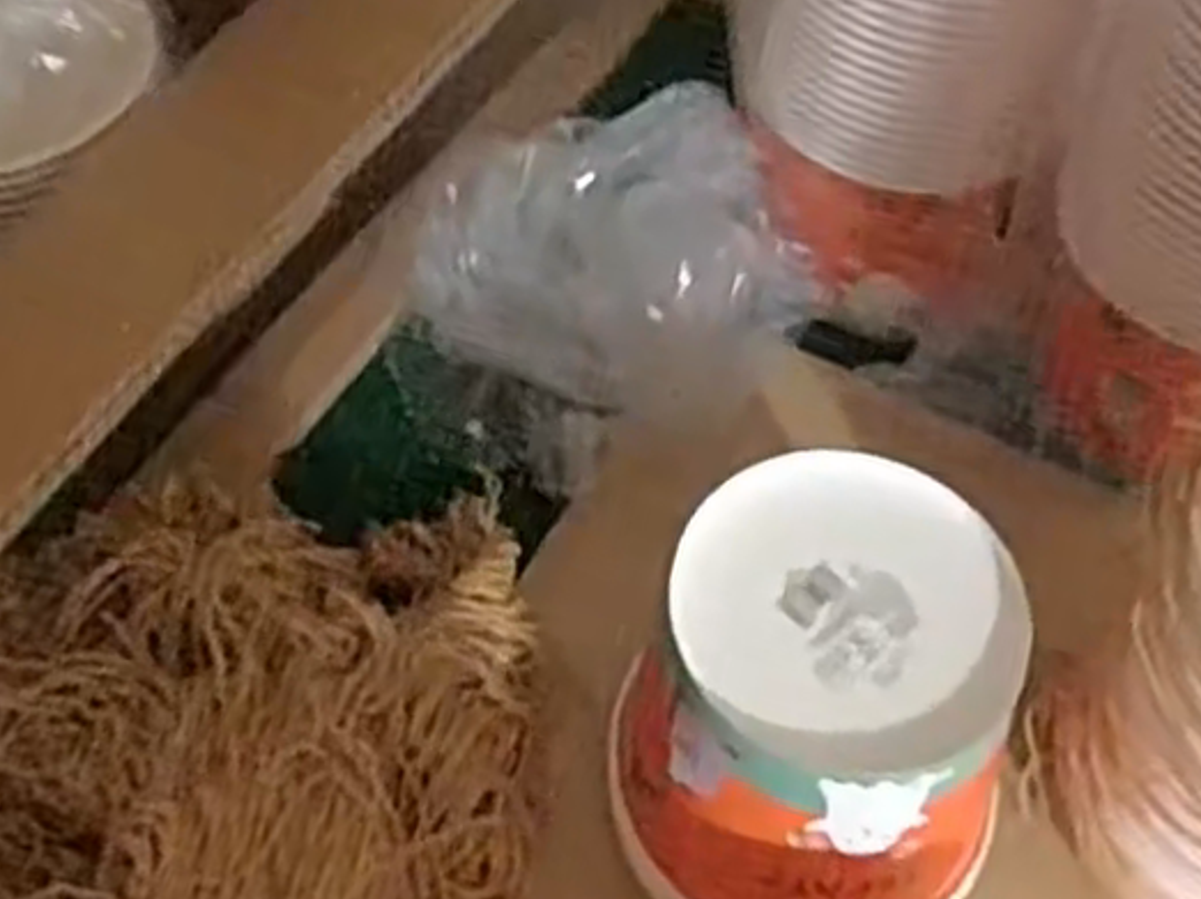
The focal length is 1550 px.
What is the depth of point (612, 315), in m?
0.742
